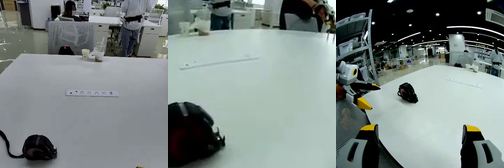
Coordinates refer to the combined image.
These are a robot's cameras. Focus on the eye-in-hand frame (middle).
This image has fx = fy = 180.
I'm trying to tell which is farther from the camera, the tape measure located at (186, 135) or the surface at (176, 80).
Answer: surface at (176, 80)
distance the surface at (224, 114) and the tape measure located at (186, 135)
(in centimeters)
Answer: 15.4
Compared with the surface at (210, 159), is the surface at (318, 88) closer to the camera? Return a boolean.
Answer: False
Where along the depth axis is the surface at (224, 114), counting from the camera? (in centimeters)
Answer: 36.4
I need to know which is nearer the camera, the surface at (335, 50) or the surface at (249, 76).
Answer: surface at (249, 76)
